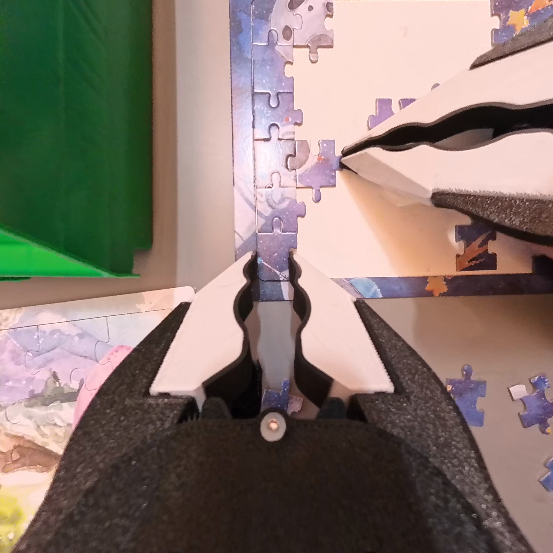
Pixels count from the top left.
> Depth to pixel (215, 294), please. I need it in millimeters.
98
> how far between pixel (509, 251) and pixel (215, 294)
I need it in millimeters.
199
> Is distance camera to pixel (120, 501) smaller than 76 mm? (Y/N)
Y
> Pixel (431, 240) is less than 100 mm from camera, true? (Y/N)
N
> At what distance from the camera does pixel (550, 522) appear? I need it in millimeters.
163
